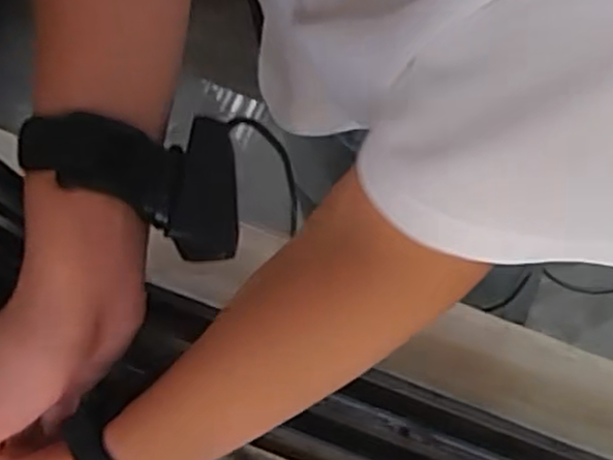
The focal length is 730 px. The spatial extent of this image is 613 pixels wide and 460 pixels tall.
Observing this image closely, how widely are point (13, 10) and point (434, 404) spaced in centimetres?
129.0

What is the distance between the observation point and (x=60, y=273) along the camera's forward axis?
0.349 meters

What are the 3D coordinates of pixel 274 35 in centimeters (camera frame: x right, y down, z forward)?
(-1.7, -12.0, 49.8)

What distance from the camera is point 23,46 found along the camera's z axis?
1513 millimetres

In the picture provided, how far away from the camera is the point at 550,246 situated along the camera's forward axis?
24.6cm

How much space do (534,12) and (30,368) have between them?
0.883 feet

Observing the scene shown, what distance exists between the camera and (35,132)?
364 millimetres

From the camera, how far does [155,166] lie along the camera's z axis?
381mm

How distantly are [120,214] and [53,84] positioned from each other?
0.063m

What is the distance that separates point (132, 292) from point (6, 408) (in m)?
0.078

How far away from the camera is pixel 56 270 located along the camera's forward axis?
349 mm

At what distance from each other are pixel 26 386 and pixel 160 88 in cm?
15.6

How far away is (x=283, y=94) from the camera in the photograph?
502 millimetres

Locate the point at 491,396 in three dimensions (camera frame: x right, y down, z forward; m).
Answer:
(0.137, 0.122, 0.513)

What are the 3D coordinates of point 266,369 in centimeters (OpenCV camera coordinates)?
(-1.7, 6.2, 32.3)

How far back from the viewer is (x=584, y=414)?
0.501 m

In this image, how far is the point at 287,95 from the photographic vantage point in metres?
0.496
